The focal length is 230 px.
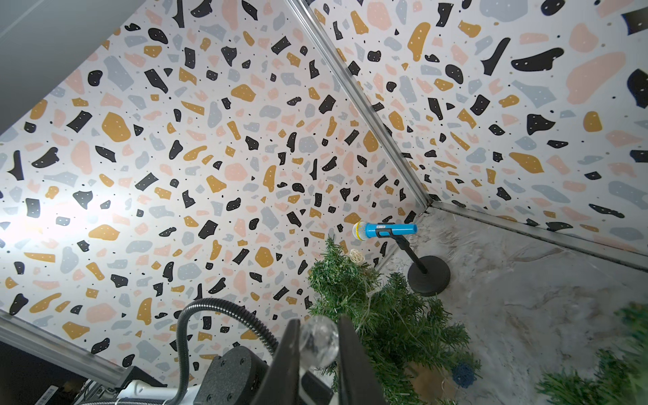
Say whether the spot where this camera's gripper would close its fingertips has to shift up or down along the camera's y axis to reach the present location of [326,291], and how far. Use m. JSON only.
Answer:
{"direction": "down", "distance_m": 0.075}

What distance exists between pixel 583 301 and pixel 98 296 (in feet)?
3.575

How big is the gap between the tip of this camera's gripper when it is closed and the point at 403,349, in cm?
35.1

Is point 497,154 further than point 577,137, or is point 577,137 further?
point 497,154

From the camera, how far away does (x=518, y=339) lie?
1.412 feet

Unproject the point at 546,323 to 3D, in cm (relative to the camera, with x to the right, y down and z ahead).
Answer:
(42.2, 21.0, 41.9)

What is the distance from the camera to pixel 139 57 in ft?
1.818

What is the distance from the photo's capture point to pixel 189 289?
2.226 ft

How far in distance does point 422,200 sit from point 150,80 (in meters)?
0.900

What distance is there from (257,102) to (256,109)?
17 mm

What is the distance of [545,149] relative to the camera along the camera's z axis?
0.411 metres

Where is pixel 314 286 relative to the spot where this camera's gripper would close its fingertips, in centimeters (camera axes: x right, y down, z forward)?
(-0.8, 7.0, 24.7)

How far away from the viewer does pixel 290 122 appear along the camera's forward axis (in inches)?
26.79

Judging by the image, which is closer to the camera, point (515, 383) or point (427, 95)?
point (515, 383)

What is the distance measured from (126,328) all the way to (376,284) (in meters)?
0.737

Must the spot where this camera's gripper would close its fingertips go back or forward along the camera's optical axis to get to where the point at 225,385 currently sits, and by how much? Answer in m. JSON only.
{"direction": "forward", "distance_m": 0.123}

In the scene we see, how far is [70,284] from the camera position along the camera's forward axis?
585mm

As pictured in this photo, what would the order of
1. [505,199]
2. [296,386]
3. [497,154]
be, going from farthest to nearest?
[505,199]
[497,154]
[296,386]

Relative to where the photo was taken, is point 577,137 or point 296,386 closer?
point 296,386

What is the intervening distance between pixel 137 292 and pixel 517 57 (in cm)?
97.1

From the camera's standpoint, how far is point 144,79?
56.5 cm

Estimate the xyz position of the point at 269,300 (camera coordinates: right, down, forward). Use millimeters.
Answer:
(-168, 310, 761)

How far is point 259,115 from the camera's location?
65.3 centimetres

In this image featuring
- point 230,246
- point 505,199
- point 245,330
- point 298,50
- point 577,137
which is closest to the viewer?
point 577,137

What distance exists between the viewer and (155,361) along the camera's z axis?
68.3cm

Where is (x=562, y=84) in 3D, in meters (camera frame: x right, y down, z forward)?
(0.354, -0.158, 0.330)

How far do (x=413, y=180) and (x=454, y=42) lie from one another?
47.1 centimetres
